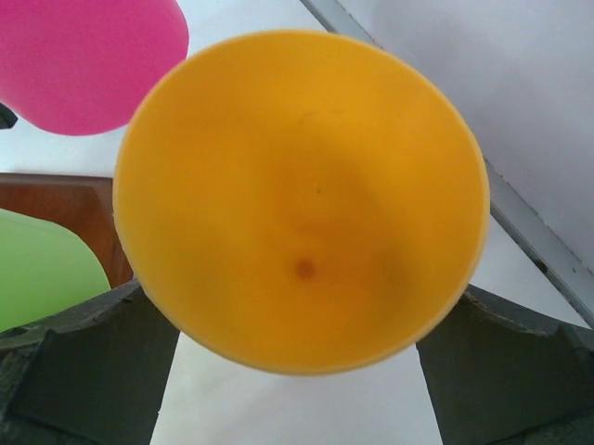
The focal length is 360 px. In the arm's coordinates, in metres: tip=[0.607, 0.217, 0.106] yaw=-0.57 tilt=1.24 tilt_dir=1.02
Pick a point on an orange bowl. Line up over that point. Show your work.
Orange bowl: pixel (251, 187)
Spot straight below the gripper: (302, 295)
Offset right in the image ≈ -0.013 m
Offset up in the image ≈ 0.021 m
Image right, in the arm's axes = (cos(yaw), sin(yaw)) = (cos(-0.57), sin(-0.57)) = (0.842, -0.540)
Image up, in the arm's axes = (-sin(yaw), cos(yaw)) = (0.540, 0.842)
Move = offset right × image right + offset up × image up = -0.013 × (0.842, -0.540) + 0.021 × (0.540, 0.842) = (0.000, 0.025) m
New position = tip + move = (0.607, 0.217) + (0.000, 0.025) = (0.607, 0.242) m
Distance to move = √(0.000² + 0.025²) = 0.025 m
Lined up to begin with (within 0.02 m)? 0.025 ≥ 0.02, so no
